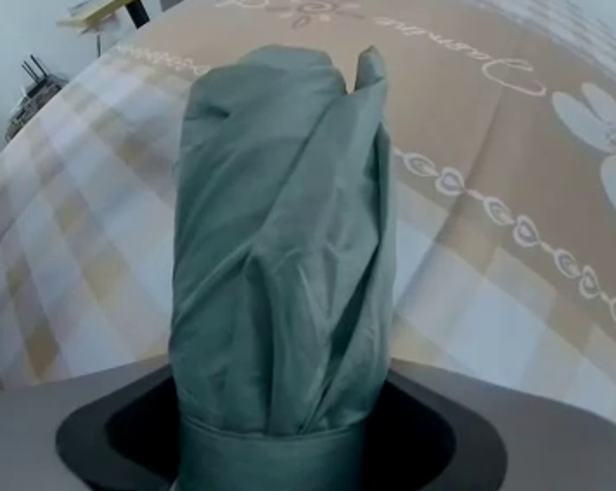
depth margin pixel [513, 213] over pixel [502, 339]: 2 centimetres
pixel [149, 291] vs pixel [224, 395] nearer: Pixel [224, 395]
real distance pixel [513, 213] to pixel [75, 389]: 22 centimetres
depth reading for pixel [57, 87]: 172 centimetres
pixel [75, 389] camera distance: 6 centimetres
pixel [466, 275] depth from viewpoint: 13 centimetres
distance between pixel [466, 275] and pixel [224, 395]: 12 centimetres
